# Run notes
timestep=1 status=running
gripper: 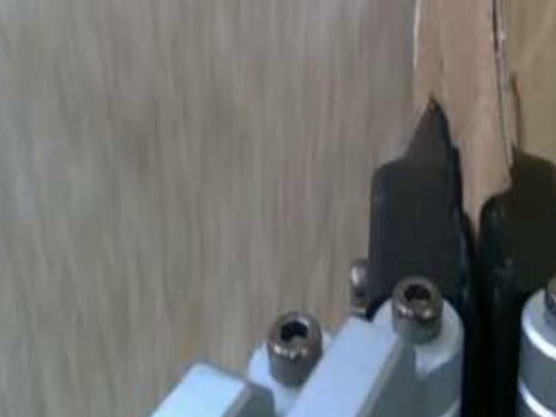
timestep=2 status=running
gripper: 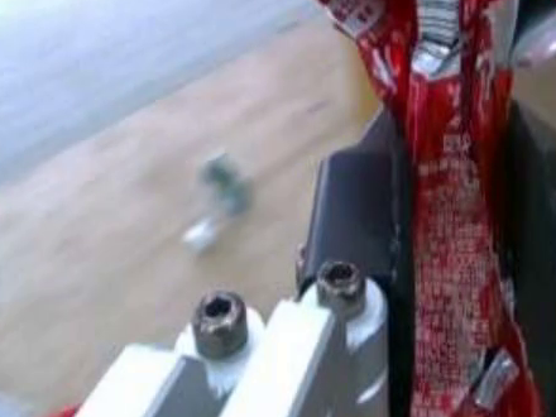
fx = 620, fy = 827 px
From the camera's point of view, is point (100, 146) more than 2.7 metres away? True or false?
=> False
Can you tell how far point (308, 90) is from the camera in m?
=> 1.402 metres
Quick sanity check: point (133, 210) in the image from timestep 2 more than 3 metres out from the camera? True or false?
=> False
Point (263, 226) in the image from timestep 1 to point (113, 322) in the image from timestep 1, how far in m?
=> 0.044 metres
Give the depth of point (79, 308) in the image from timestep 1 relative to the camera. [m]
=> 0.182 metres
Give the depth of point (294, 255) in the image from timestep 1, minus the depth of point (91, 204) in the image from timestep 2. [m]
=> -1.122 metres
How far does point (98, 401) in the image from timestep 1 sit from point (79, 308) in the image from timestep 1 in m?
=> 0.020 metres
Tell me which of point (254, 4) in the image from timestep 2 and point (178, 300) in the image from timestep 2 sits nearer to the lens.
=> Point (178, 300) in the image from timestep 2
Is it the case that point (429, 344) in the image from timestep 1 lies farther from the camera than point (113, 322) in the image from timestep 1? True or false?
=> False
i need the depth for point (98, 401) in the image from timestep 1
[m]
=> 0.177 metres
